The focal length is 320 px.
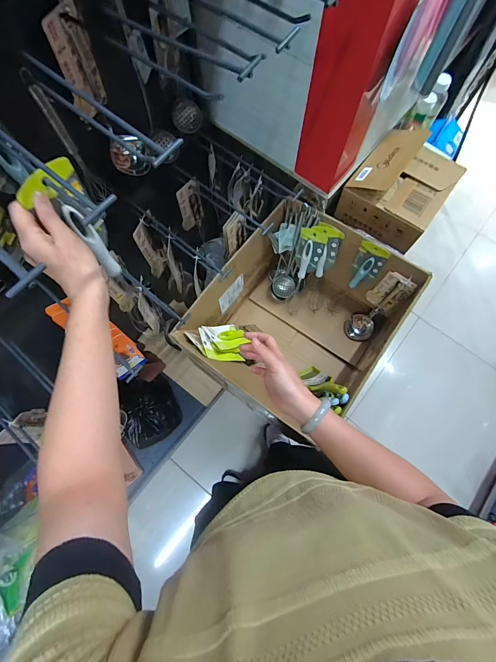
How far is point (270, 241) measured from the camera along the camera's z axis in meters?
0.88

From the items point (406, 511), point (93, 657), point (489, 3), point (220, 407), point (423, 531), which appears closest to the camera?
point (93, 657)

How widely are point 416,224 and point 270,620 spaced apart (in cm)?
76.5

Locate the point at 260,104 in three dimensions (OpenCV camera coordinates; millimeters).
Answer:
(26, -478, 672)

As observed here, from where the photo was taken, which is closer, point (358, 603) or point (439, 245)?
point (358, 603)

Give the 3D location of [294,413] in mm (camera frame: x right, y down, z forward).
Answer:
(68, 119, 462)

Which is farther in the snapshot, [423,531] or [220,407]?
[220,407]

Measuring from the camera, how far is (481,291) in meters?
1.47

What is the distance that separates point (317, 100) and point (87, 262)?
0.53m

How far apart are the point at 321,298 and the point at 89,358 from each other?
30.73 inches

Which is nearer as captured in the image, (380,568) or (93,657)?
(93,657)

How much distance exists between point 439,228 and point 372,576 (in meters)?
1.68

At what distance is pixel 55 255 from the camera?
1.116 feet

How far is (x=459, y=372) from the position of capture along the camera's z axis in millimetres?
1393

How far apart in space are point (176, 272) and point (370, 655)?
2.449 ft

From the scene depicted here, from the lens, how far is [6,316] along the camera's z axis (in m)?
0.67

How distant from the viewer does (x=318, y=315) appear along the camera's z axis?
1006 mm

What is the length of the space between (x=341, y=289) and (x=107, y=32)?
78.4 centimetres

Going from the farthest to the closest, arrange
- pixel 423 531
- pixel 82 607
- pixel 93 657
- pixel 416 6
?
pixel 416 6 → pixel 423 531 → pixel 82 607 → pixel 93 657

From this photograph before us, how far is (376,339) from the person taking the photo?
923 millimetres

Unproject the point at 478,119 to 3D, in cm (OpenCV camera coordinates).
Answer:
(154.3, -140.8, 212.8)

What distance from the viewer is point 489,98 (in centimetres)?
205.7

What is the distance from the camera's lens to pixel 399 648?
0.18m
